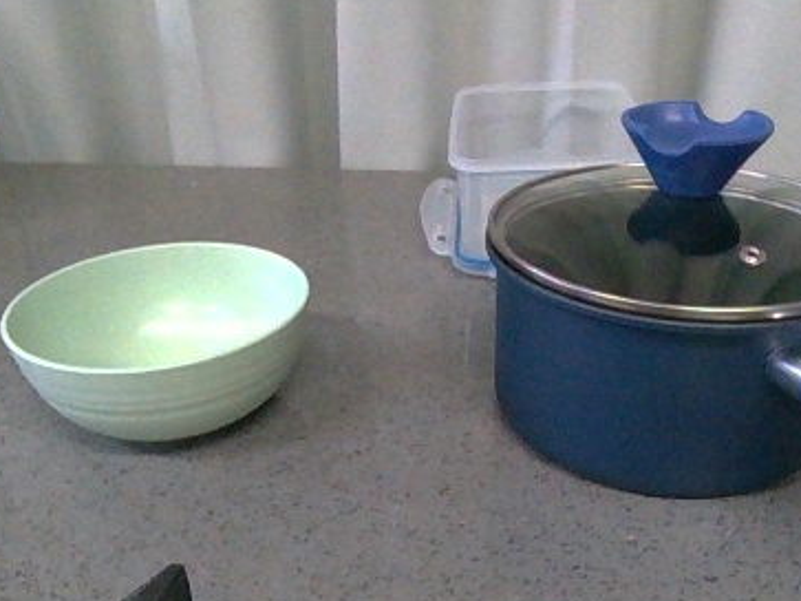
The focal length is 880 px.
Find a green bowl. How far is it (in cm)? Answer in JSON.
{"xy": [151, 343], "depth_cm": 44.7}
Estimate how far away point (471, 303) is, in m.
0.519
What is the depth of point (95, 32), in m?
0.720
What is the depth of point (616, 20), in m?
0.672
